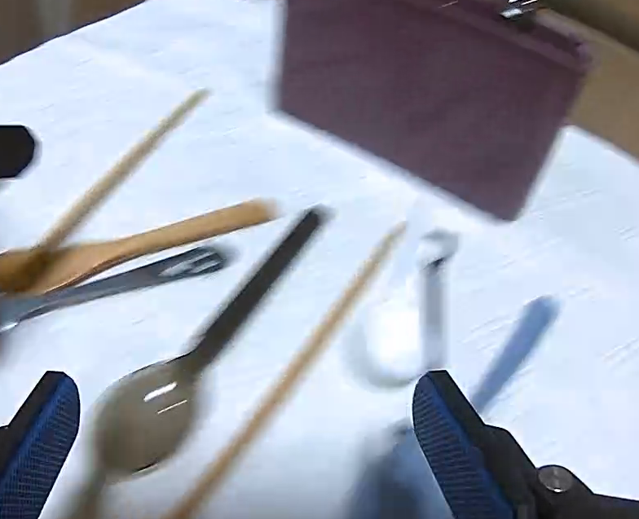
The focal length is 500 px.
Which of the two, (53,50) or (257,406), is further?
(53,50)

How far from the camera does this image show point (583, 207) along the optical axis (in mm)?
315

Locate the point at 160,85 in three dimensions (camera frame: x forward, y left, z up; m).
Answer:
(0.337, 0.113, 0.127)

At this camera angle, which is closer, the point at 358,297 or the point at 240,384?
the point at 240,384

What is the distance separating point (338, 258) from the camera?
0.246 m

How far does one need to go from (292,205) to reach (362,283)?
61mm

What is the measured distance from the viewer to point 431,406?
110 mm

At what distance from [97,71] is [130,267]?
215mm

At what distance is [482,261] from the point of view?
26.1 centimetres

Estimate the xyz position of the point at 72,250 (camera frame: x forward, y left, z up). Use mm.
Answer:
(217, 116, 4)

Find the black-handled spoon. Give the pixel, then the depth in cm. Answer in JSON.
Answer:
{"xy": [169, 404], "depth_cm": 16.9}

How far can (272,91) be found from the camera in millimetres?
352

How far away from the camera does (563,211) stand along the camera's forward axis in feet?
1.011

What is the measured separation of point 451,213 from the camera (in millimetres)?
285

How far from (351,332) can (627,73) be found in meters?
0.342

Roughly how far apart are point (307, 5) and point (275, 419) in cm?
22.8

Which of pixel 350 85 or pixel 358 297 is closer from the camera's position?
pixel 358 297

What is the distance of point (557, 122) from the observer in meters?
0.238
